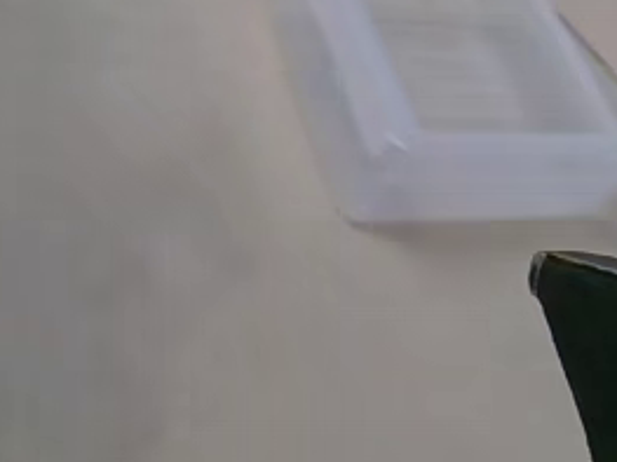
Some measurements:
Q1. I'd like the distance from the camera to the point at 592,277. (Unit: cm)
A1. approximately 9.7 cm

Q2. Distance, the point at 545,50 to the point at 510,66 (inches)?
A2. approximately 0.5 in

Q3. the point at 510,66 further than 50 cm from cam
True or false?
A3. false

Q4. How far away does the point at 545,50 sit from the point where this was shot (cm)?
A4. approximately 32.0 cm

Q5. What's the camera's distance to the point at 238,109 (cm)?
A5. approximately 27.8 cm

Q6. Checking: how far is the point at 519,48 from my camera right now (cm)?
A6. approximately 32.5 cm

